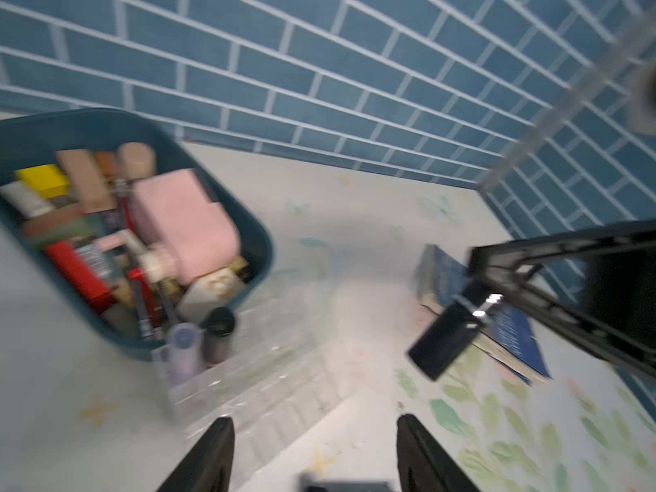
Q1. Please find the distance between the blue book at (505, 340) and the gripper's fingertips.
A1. 42.7 centimetres

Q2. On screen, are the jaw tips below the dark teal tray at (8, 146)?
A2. yes

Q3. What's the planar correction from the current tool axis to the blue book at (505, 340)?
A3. right: 28.4 centimetres / down: 19.3 centimetres

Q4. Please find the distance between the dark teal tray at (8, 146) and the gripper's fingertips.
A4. 34.9 centimetres

